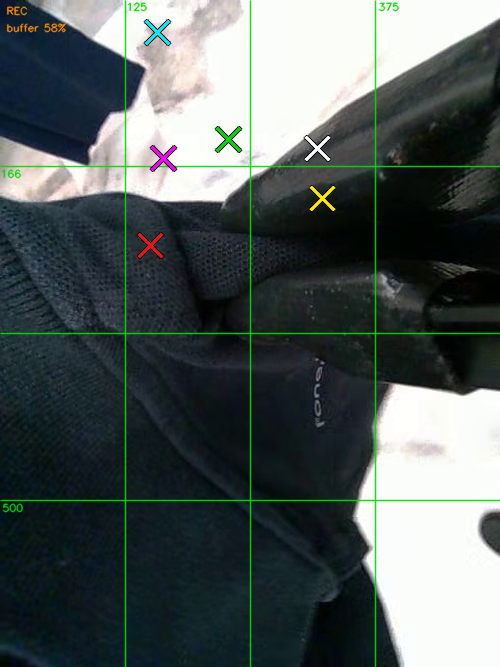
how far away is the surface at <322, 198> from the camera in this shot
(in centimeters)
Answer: 6
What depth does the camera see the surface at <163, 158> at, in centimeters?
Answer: 102
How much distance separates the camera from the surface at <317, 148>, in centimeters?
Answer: 6
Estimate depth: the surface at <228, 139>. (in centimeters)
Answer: 93
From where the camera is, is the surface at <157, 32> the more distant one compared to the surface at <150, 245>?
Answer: Yes
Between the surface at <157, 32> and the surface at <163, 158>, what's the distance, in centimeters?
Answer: 33
